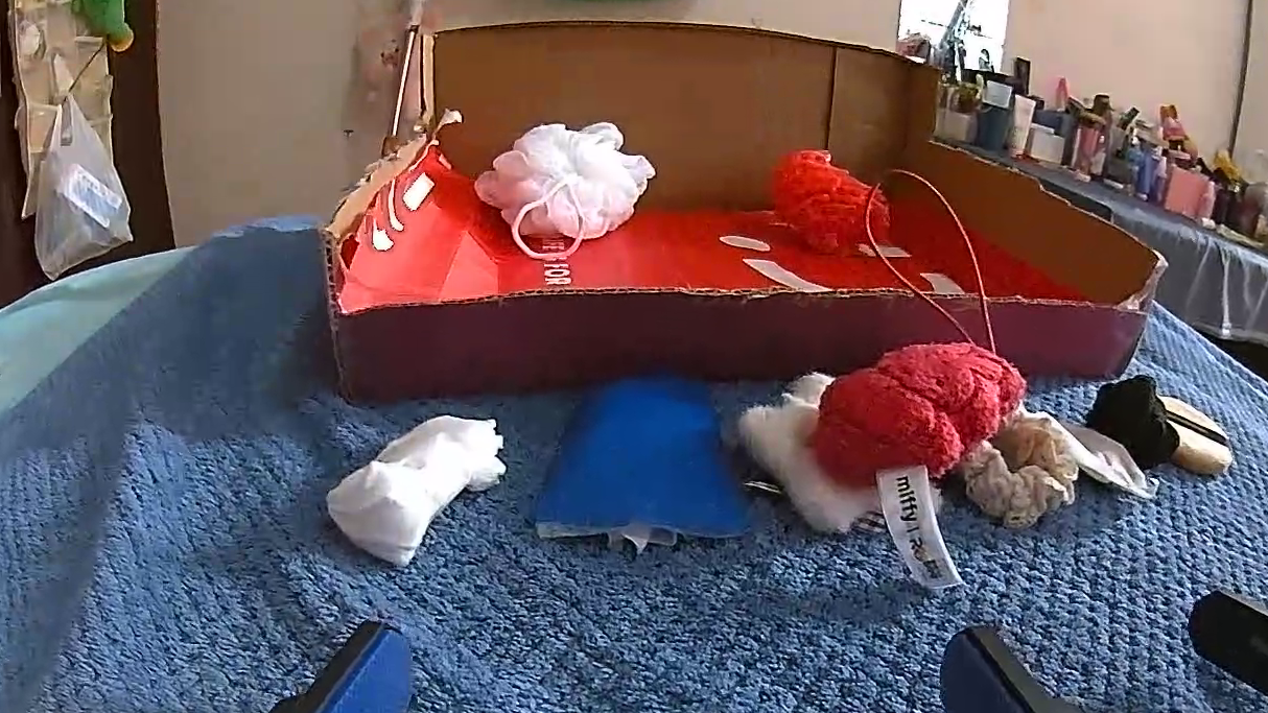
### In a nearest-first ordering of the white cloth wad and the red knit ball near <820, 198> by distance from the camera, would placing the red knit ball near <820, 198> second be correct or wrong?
correct

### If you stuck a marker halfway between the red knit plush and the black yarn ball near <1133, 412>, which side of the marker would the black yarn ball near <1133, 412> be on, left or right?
right

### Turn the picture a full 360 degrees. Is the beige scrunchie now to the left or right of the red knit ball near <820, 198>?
right

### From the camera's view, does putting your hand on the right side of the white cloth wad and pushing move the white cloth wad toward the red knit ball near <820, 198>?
no

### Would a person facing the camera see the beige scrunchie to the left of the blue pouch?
yes

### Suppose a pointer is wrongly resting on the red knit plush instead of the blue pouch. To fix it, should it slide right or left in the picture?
left

